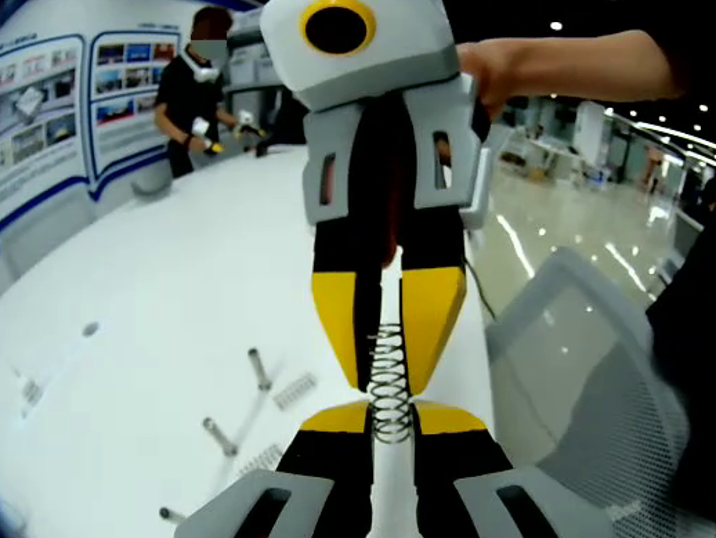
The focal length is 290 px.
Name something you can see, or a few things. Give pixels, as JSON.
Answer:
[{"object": "spring", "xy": [390, 389]}]

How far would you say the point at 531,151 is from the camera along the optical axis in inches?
178.19

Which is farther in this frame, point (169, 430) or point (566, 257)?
point (566, 257)

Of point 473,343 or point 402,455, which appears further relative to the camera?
point 473,343

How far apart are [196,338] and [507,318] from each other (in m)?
0.415

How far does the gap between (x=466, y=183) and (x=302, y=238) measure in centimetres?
52.2

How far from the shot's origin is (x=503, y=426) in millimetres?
261

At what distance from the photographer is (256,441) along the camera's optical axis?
236mm

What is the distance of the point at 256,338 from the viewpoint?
0.355 m

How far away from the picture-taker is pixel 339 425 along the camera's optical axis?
8.4 centimetres

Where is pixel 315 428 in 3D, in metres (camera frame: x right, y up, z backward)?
(-0.014, -0.050, -0.082)

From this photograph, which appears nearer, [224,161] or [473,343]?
[473,343]

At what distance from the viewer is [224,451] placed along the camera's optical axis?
0.215 metres

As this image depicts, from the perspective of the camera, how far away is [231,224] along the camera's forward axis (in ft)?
2.158

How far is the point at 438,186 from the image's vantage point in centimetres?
10.0

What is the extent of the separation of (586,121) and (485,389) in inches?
254.91

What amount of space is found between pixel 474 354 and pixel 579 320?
138 millimetres

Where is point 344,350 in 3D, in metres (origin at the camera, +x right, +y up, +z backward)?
(-0.005, -0.031, -0.108)
